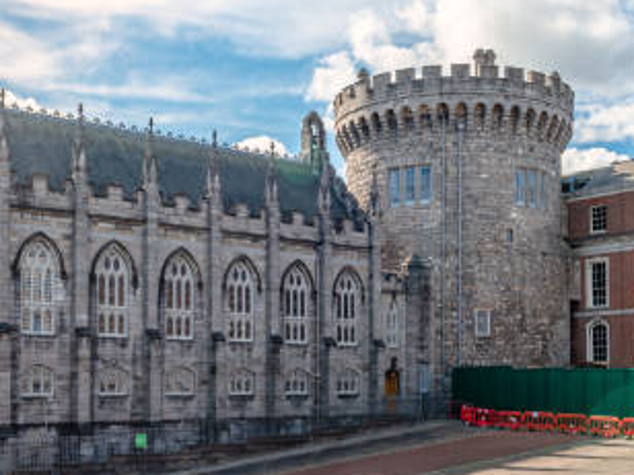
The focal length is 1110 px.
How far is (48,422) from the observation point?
150 ft

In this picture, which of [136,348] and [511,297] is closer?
[136,348]

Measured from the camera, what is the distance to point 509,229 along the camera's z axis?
2388 inches

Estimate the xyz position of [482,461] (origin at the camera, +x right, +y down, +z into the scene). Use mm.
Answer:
(6191, 8372, 41392)

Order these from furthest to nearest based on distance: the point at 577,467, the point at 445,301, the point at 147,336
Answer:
the point at 445,301
the point at 147,336
the point at 577,467

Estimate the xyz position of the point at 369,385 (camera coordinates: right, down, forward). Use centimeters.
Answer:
(267, 749, 5633)

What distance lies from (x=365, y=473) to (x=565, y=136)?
99.3 feet

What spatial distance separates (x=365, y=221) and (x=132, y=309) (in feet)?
49.1

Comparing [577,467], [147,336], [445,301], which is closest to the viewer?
[577,467]

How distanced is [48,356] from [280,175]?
19127 mm

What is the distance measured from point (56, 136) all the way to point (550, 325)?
28.9m

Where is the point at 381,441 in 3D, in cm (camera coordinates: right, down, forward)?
(290, 906, 4959)

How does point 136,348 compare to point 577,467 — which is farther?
point 136,348

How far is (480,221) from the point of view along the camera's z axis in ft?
197

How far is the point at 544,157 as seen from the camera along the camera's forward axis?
62673 mm

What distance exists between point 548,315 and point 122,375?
25589mm

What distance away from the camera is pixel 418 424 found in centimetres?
5495

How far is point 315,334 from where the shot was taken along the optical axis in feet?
181

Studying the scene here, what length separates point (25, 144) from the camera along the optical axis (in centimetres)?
5042

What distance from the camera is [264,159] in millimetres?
60556

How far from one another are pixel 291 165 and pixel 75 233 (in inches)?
707

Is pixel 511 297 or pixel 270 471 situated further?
pixel 511 297

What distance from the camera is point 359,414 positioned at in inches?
2190
